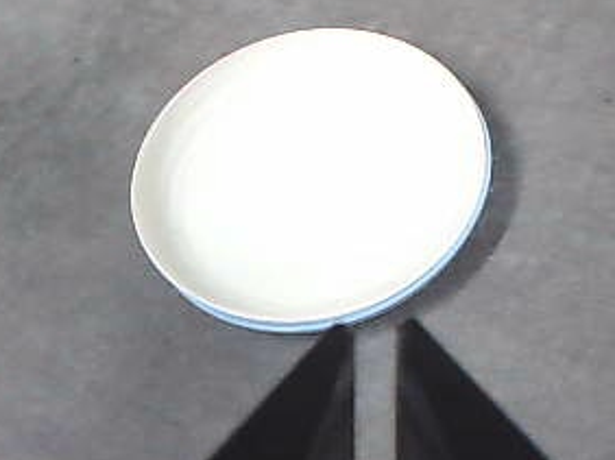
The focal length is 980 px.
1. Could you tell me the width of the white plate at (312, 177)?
199 mm.
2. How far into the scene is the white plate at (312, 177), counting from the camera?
570 mm.
